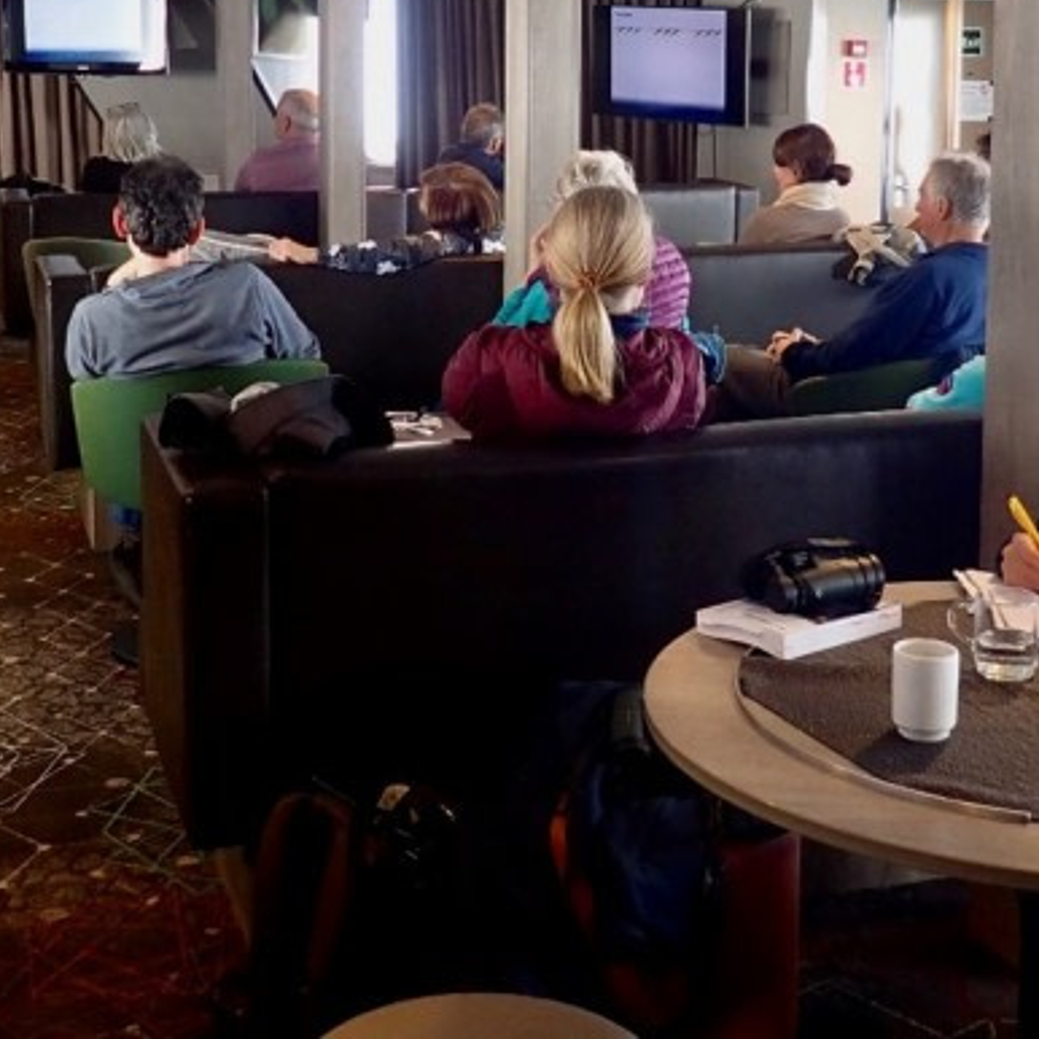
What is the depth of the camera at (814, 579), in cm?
249.0
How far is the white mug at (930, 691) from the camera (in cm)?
210.0
